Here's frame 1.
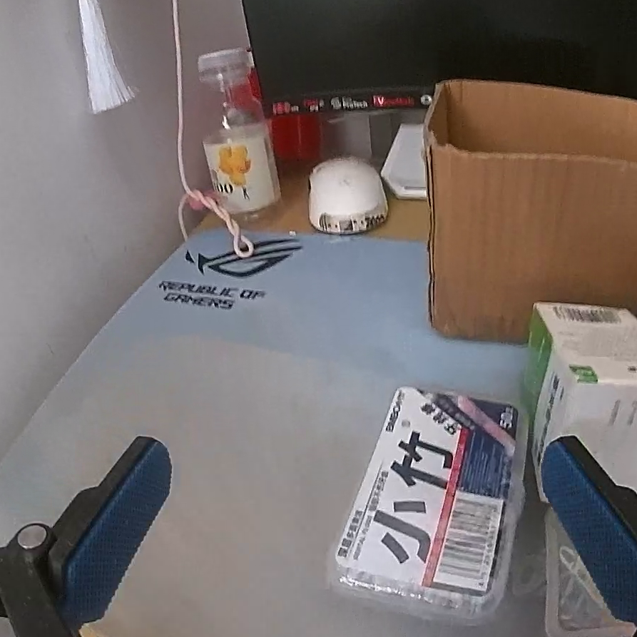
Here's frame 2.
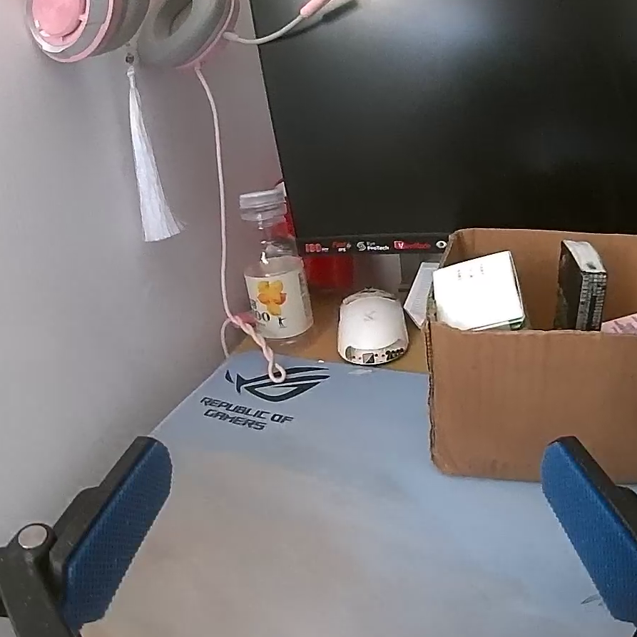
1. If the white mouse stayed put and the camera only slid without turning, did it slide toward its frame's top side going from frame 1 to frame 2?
yes
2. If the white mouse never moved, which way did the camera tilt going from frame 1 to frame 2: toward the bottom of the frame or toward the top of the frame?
toward the top of the frame
